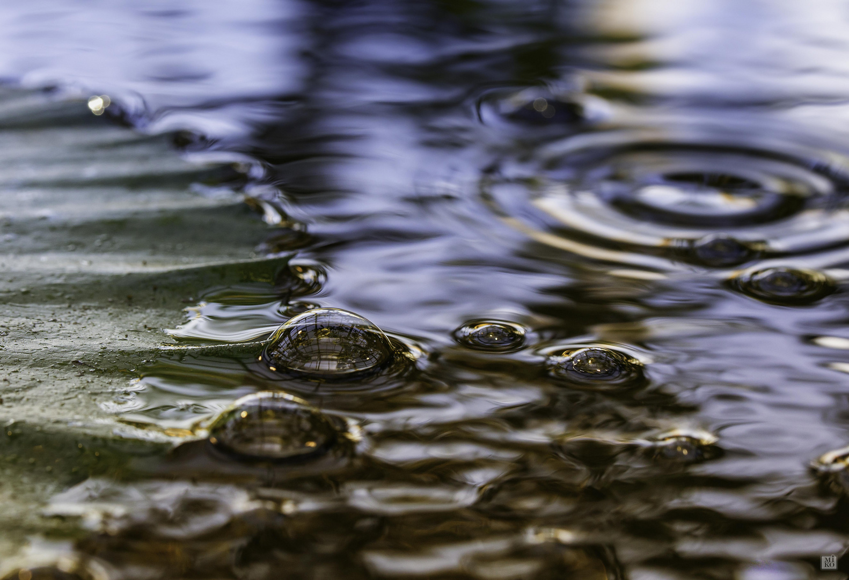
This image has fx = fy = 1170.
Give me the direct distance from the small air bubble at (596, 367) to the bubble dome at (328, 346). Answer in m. ~0.032 m.
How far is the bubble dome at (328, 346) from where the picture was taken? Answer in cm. ~13.6 cm.
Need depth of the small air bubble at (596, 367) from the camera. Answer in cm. ~13.8 cm.
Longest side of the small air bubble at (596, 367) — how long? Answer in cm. ~1.1 cm.
